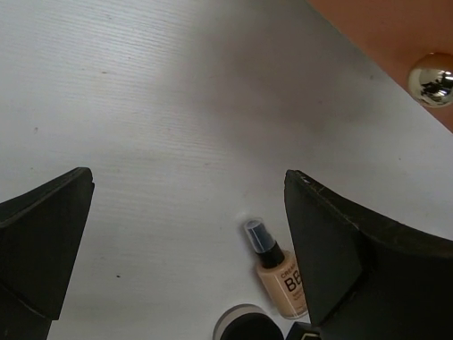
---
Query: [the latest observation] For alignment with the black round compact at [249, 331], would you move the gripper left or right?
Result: Pretty sure it's right.
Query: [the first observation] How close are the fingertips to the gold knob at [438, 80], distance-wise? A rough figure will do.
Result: It measures 11 cm.
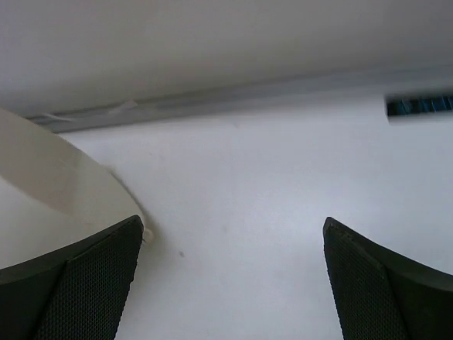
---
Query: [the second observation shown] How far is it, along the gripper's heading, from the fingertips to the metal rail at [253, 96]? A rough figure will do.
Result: Close to 31 cm.
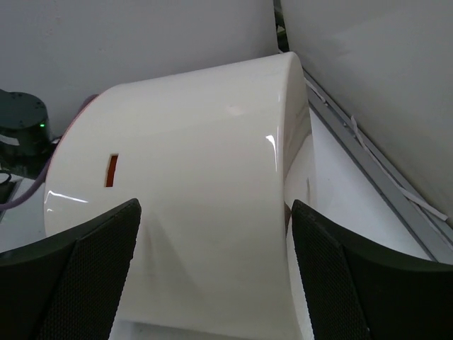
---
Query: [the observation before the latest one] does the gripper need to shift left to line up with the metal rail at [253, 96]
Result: No
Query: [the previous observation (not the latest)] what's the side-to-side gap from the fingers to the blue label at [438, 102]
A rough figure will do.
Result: 24 cm to the right, roughly.
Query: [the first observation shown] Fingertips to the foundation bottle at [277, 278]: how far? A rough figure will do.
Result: roughly 21 cm
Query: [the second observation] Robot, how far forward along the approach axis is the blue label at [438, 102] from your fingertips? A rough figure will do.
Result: I'd say 23 cm.
